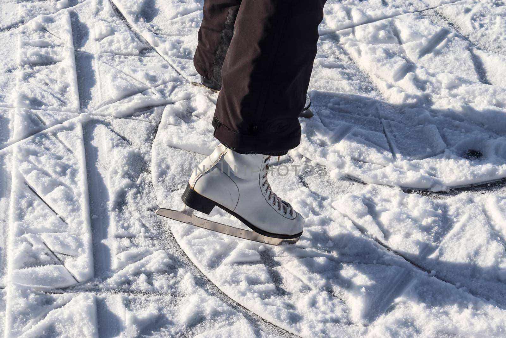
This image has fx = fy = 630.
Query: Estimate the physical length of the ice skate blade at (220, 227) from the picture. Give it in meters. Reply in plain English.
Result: Estimated 0.28 m.
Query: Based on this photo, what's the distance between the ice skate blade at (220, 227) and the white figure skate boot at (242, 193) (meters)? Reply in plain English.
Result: I'd say 0.11 m.
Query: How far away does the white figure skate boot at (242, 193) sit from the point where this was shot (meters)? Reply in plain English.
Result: It's about 1.19 m away.
